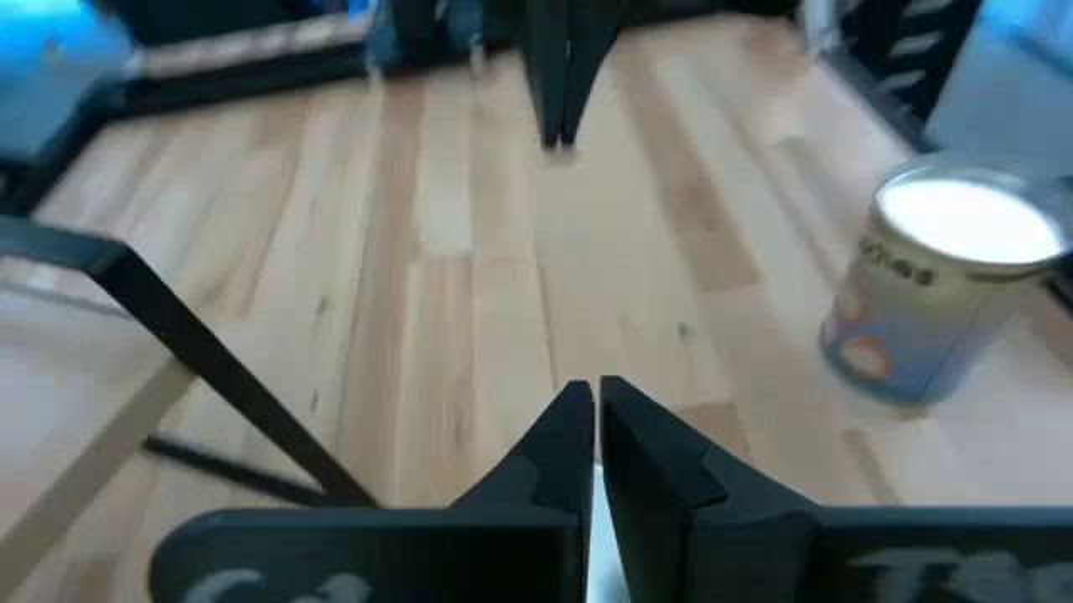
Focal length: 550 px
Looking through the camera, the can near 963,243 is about 20.1 cm away.
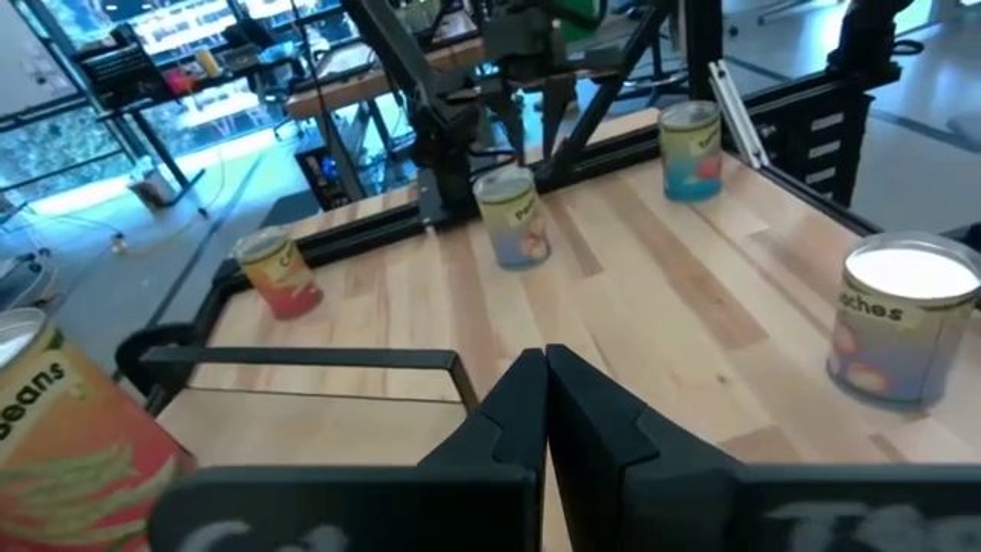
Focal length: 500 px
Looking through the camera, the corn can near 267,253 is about 57.0 cm away.
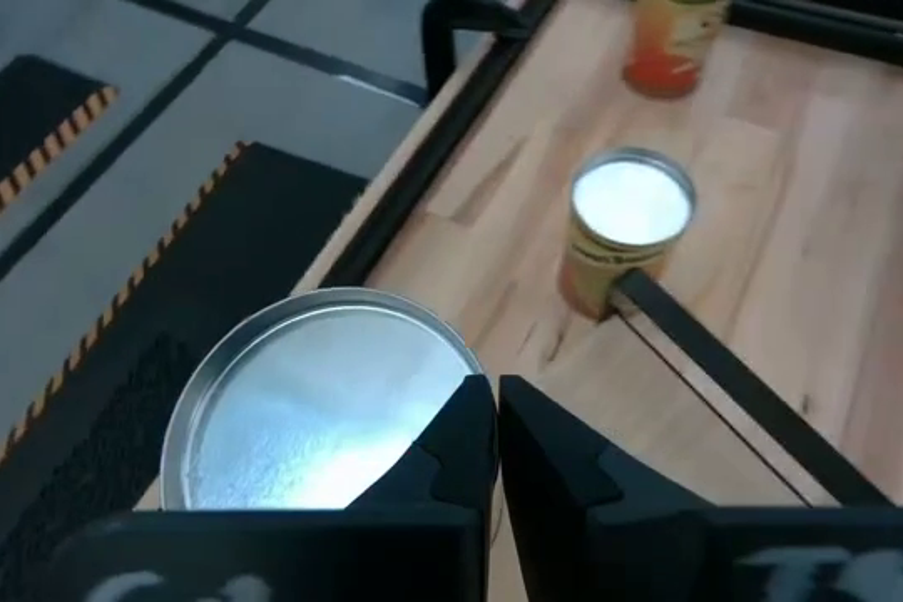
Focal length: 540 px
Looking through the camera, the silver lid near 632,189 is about 29.9 cm away.
